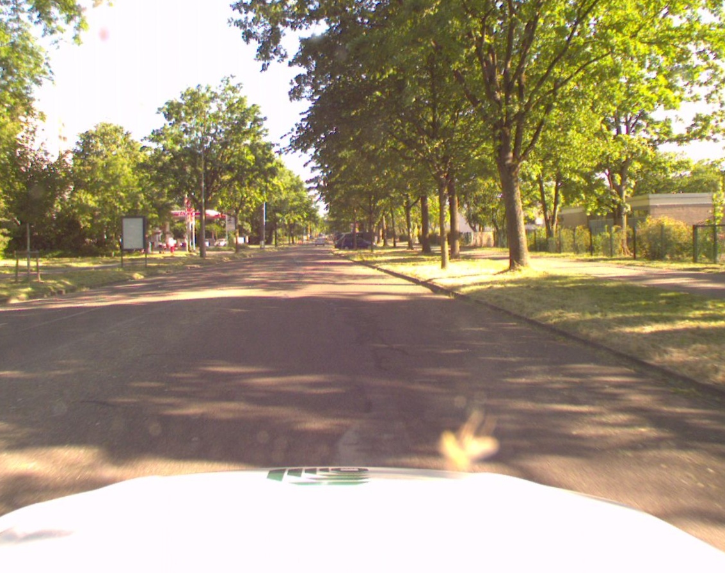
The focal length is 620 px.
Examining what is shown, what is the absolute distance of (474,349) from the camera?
8600 mm

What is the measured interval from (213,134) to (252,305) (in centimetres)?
3376

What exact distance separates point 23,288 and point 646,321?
61.1 feet

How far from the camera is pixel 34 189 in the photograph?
20.8 m

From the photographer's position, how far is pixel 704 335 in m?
8.52

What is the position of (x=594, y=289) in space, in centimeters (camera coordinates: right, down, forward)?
(516, 2, 1465)

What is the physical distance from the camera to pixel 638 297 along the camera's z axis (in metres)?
13.3

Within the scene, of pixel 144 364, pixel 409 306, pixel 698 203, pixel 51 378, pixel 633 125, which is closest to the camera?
pixel 51 378

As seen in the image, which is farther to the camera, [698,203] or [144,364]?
[698,203]

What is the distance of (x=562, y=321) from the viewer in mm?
10470

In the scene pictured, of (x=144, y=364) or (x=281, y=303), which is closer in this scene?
(x=144, y=364)

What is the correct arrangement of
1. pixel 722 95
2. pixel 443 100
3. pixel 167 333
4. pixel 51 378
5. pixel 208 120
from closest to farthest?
pixel 51 378
pixel 167 333
pixel 443 100
pixel 722 95
pixel 208 120

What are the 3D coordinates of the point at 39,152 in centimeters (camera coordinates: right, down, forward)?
(-1183, -479, 2128)

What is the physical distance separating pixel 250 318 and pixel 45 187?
47.5 ft

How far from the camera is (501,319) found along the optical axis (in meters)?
11.8

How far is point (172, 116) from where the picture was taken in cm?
4579

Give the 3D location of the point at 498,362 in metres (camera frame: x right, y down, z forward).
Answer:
(1.59, 0.87, 7.77)

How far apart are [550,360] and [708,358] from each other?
64.4 inches

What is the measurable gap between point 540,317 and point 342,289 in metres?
8.06

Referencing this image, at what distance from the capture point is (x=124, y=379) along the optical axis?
6.61 meters

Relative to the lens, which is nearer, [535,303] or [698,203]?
[535,303]

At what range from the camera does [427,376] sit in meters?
6.93

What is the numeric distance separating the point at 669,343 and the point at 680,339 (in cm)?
17
